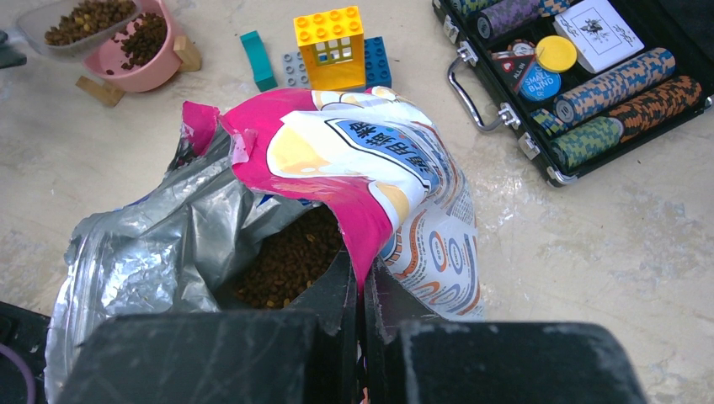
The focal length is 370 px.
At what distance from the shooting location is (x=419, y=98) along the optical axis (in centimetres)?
47.4

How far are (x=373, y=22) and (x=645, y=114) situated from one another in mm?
353

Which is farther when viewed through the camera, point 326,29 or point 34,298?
point 34,298

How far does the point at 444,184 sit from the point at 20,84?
63.8 cm

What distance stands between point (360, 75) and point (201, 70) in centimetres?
23.8

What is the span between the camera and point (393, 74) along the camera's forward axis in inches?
19.05

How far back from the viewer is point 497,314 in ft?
1.347

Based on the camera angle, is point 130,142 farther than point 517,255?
Yes

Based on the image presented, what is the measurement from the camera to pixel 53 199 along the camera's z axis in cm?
46.8

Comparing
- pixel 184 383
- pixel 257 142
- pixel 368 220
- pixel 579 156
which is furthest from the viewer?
pixel 579 156

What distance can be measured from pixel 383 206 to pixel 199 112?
10.3cm

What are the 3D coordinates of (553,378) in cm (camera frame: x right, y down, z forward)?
(1.6, 1.5, 3.1)

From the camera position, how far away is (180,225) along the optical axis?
0.623ft

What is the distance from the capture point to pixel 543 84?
451 mm

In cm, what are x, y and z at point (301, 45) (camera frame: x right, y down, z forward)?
(-6.0, -15.4, 34.7)

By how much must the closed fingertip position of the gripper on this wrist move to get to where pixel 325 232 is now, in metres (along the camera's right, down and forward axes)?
(-0.034, -0.002, 0.194)

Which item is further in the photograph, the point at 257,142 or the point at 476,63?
the point at 476,63

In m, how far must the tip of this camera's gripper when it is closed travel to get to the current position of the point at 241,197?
0.076

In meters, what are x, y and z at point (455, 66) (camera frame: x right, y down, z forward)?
(0.117, -0.179, 0.461)

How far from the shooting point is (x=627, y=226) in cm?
42.4

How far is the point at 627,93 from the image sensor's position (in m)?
0.419

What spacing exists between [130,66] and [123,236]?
38.4 centimetres

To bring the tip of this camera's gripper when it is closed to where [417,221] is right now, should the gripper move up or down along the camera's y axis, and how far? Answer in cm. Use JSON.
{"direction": "up", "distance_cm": 2.0}

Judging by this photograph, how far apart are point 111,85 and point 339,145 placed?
474 millimetres

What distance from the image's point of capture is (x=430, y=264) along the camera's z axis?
16.9 centimetres

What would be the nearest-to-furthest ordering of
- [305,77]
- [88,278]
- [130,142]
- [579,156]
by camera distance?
[88,278] < [579,156] < [305,77] < [130,142]

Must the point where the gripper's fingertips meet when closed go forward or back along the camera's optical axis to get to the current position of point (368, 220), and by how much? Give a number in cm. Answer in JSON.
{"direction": "back", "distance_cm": 3.0}
